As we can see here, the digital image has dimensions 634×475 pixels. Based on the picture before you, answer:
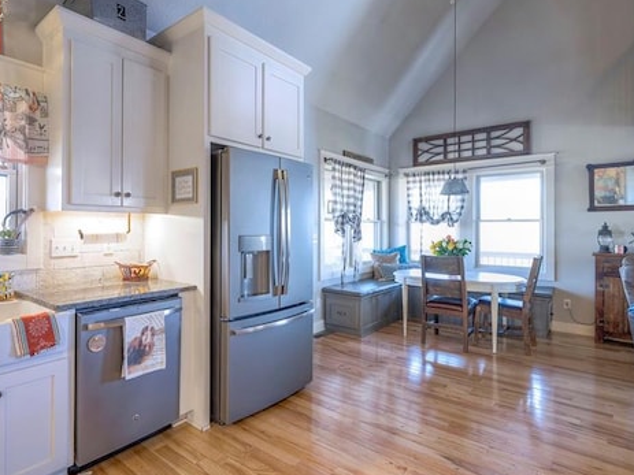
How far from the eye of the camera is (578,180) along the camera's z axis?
500 centimetres

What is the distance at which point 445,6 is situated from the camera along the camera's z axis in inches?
186

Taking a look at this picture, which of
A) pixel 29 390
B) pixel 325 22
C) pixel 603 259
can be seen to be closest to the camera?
pixel 29 390

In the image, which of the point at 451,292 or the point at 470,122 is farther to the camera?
the point at 470,122

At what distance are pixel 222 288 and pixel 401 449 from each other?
144cm

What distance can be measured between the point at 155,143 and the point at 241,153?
66 centimetres

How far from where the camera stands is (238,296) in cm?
247

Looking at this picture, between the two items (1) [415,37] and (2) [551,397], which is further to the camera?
(1) [415,37]

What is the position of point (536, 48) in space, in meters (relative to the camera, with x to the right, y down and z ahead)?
(2.81, -2.48, 5.16)

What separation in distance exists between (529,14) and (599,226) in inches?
113

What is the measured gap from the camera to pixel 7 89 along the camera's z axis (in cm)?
201

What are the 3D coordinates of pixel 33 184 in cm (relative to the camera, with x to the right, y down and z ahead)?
(-182, -34, 220)

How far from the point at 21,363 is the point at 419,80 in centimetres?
575

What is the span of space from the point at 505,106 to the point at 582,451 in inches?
171

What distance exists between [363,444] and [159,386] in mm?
1289

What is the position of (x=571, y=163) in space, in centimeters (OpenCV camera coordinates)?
(310, -93, 502)

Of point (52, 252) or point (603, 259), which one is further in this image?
point (603, 259)

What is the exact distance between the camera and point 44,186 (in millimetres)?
2235

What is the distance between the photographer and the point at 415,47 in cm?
505

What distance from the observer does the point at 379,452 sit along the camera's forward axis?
2320mm

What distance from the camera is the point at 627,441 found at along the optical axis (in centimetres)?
261

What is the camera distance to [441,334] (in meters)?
4.77

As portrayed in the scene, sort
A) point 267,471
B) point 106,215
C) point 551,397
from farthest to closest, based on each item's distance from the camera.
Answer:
point 551,397 → point 106,215 → point 267,471
